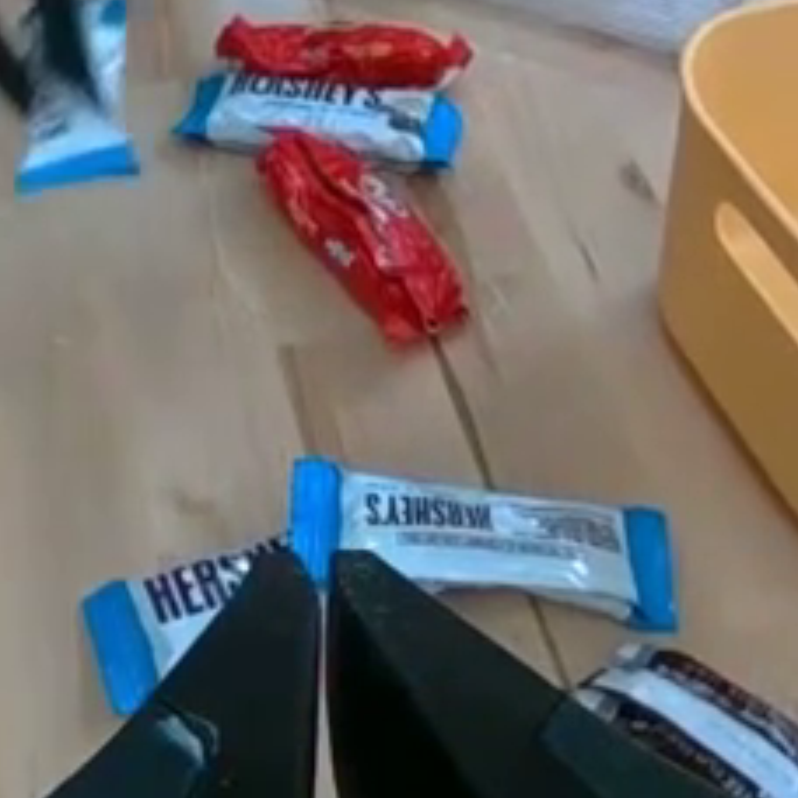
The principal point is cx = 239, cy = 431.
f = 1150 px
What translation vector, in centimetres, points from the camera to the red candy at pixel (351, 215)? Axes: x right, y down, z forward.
(3.5, -6.1, 33.9)
